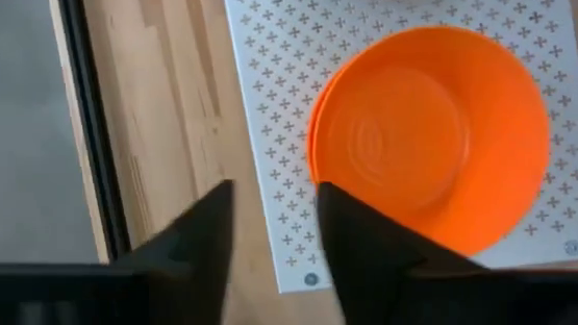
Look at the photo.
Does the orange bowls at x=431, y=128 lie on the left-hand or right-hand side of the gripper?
Right
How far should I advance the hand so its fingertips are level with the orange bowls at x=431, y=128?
About 99mm
